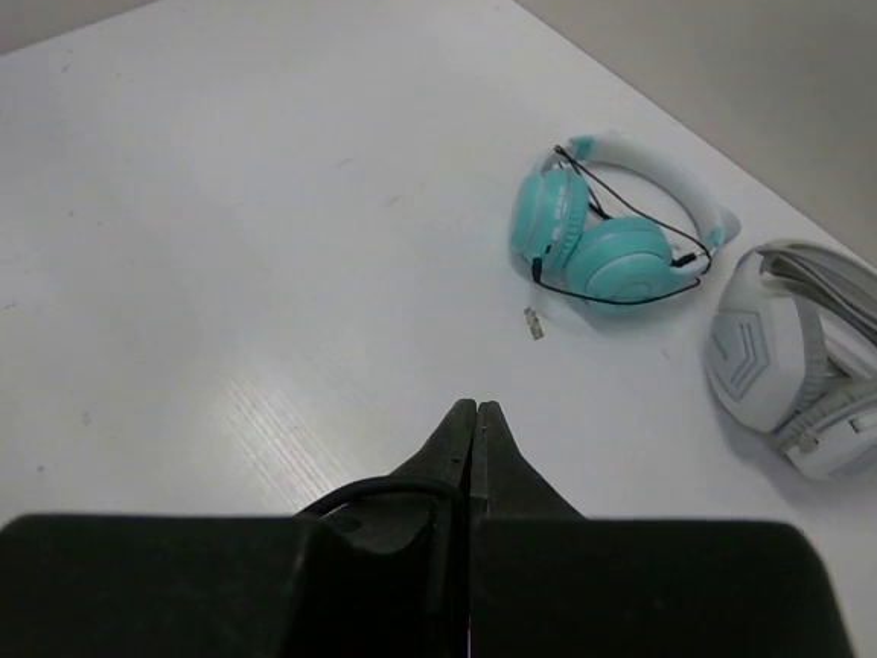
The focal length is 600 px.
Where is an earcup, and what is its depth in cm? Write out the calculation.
Position in the image: (550, 212)
Opposite edges: (534, 258), (564, 169)
Size in pixels = √((564 - 534)² + (258 - 169)²) = 94 px
Real size ≈ 7.8 cm
Distance from the camera = focal length · real size / size in pixels = 600 · 7.8 / 94 = 49.8 cm
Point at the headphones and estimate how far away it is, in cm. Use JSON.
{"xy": [824, 360], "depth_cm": 41.0}
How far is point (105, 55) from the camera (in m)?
0.58
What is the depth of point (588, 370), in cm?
48.5
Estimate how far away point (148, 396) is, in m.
0.43
